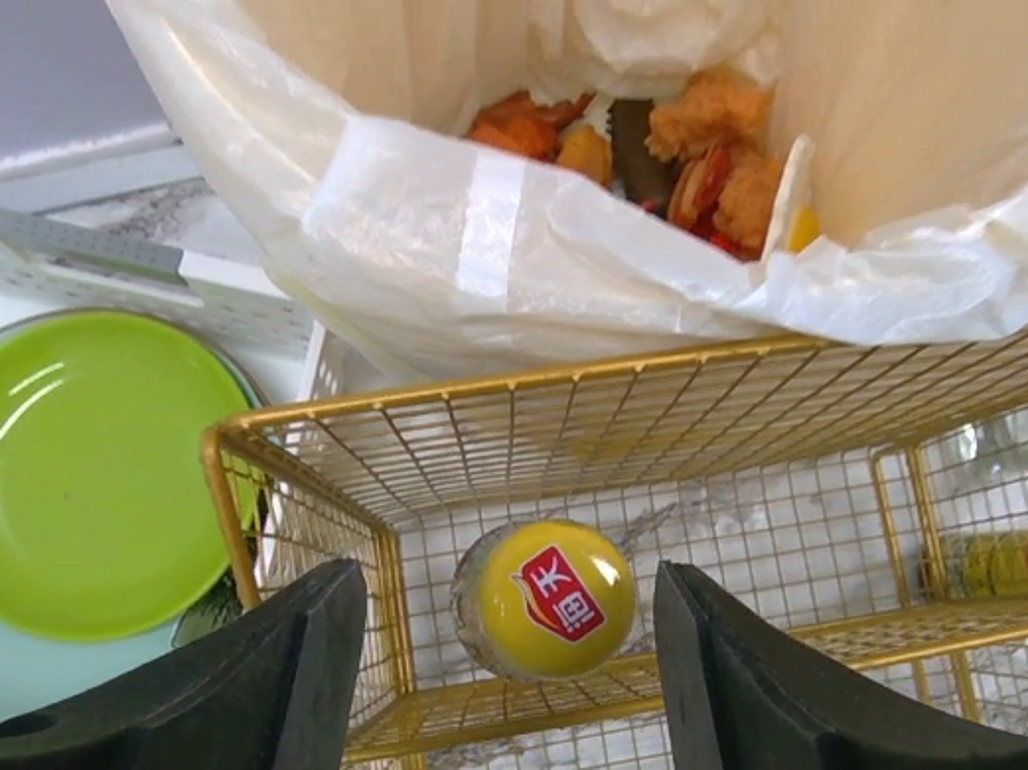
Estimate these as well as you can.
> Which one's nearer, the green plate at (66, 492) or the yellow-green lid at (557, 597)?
The yellow-green lid sits closer.
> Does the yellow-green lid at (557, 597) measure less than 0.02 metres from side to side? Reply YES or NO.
NO
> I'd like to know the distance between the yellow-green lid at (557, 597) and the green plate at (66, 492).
Somewhere around 305 millimetres.
